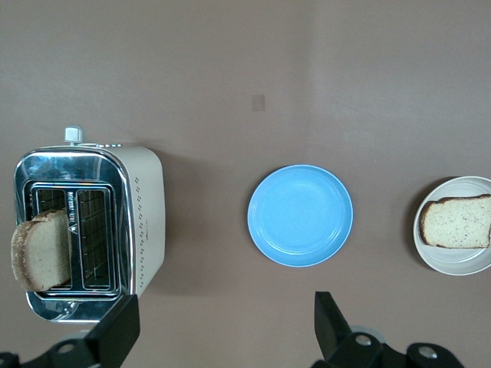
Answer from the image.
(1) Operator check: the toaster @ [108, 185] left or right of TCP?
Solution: Left.
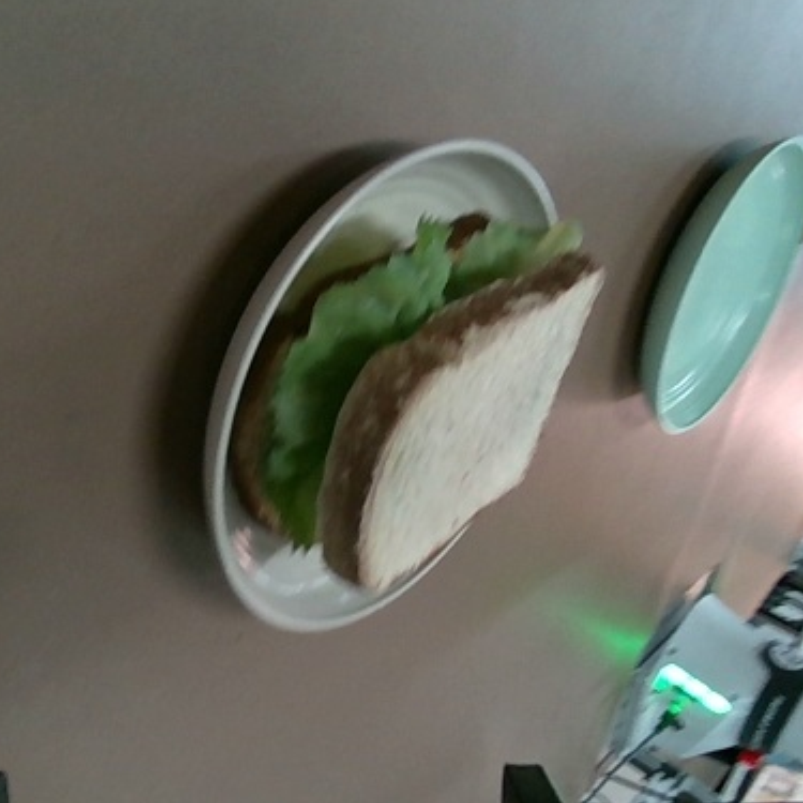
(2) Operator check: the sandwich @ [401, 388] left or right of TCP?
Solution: Right.
